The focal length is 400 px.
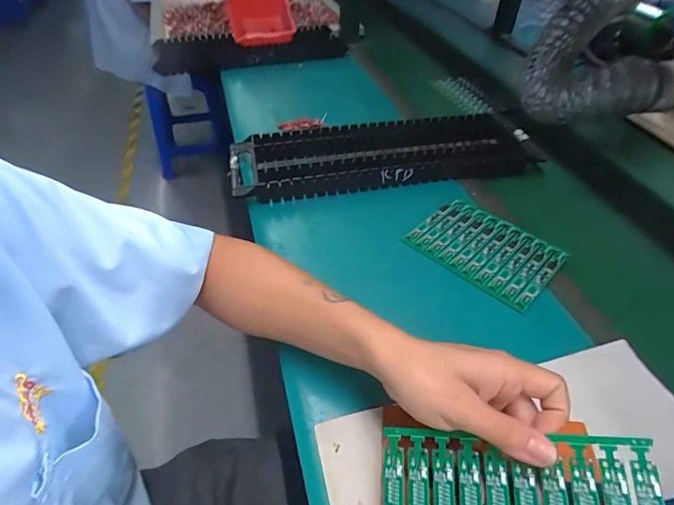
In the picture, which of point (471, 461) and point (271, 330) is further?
point (271, 330)

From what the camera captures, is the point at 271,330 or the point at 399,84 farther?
the point at 399,84

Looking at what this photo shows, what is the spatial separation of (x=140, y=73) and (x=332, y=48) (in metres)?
0.903

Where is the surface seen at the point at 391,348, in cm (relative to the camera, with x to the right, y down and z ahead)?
(4.0, 6.9, 28.8)

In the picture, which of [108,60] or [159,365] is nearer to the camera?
[159,365]

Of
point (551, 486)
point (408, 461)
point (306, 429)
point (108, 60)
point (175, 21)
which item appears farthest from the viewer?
point (108, 60)

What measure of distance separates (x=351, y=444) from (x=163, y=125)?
1.997 metres

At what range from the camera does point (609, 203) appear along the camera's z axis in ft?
1.760

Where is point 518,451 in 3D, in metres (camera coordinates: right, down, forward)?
(0.114, 0.125, 0.245)

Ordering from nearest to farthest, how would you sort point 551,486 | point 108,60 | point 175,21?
point 551,486 < point 175,21 < point 108,60

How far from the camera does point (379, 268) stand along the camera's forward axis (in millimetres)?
514

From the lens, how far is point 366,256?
0.523 m

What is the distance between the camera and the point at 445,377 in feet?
0.872

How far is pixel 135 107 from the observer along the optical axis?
6.936 ft

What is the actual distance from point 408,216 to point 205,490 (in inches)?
16.16

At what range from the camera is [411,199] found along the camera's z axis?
56.5cm

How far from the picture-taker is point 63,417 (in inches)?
11.67

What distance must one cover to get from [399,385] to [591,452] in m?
0.125

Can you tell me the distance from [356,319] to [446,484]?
0.421 feet

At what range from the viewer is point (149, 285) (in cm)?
33.3

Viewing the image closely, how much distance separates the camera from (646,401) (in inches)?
13.61

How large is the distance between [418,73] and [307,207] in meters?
0.532

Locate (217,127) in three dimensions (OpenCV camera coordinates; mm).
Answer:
(-551, -581, 1905)
